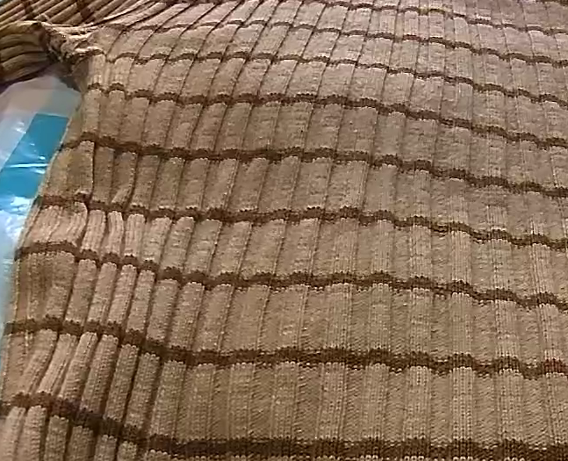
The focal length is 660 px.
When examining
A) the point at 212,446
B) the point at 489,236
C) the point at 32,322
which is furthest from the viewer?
the point at 489,236

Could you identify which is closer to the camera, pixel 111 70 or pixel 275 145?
pixel 275 145

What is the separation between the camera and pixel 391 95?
0.767ft

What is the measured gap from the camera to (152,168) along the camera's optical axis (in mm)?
225

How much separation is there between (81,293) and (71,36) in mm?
136

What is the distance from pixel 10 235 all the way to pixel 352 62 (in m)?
0.138

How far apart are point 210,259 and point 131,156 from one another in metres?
0.055

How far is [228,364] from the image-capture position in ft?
0.559

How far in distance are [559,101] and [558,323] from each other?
109 millimetres

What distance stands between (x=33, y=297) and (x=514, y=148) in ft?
0.544

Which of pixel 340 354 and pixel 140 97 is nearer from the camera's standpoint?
pixel 340 354

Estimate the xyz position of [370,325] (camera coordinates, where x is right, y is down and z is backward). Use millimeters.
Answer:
(23, 25, -170)

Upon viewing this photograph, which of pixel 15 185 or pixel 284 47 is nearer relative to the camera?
pixel 15 185

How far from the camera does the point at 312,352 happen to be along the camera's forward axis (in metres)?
0.169

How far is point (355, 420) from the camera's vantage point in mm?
154

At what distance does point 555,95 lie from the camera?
238 mm

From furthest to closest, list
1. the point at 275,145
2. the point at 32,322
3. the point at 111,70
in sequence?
the point at 111,70, the point at 275,145, the point at 32,322

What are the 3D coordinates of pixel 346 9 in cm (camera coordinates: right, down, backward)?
(2.4, -9.9, -27.8)

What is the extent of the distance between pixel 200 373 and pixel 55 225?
7.5cm

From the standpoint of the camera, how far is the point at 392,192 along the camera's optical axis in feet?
0.670

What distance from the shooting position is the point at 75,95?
25.9cm

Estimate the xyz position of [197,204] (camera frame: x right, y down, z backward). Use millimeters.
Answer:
(-29, -9, -215)

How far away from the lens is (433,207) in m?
0.202
